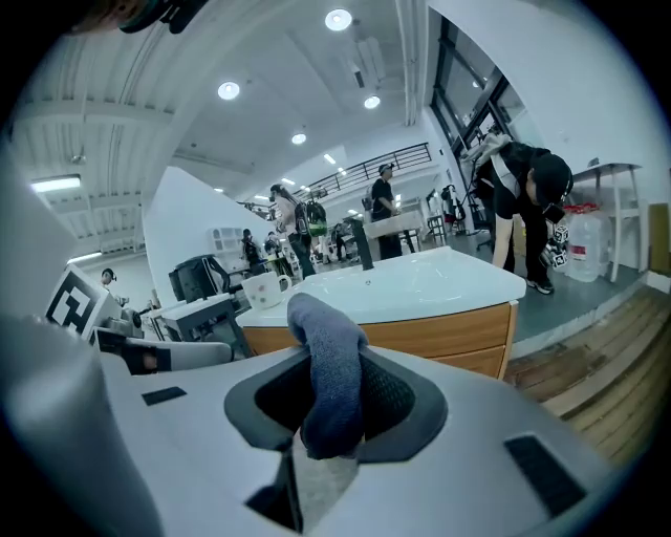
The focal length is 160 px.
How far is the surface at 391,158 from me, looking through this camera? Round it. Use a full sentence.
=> The distance from the camera to the surface at 391,158 is 5.0 m.
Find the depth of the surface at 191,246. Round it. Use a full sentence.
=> The depth at the surface at 191,246 is 2.5 m.
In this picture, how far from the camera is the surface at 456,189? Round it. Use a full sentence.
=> The distance from the camera to the surface at 456,189 is 3.7 m.
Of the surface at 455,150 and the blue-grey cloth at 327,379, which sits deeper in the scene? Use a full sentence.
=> Between the surface at 455,150 and the blue-grey cloth at 327,379, the object deeper in the scene is the surface at 455,150.
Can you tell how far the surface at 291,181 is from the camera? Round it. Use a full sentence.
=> The range from the camera to the surface at 291,181 is 5.9 m.
